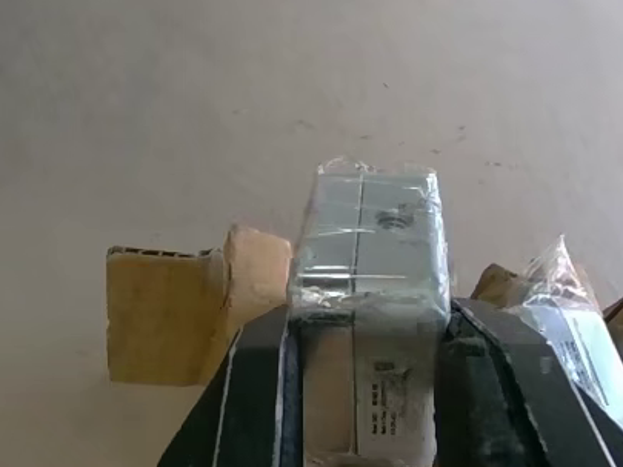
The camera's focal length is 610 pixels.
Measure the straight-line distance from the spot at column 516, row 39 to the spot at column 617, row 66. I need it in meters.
distance from the spot at column 516, row 39 to the spot at column 617, row 66 is roughly 0.061m
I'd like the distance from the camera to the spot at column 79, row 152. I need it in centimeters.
The estimated depth of the spot at column 79, row 152 from the camera is 20.2cm.
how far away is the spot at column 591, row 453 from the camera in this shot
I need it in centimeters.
In this image, the depth of the spot at column 591, row 453 is roughly 5.9cm.
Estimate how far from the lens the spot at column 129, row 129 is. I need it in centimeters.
The estimated depth of the spot at column 129, row 129 from the camera is 21.4cm.
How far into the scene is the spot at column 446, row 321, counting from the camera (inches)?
The spot at column 446, row 321 appears at a camera distance of 3.4in.
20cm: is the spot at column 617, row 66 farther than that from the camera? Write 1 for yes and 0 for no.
1
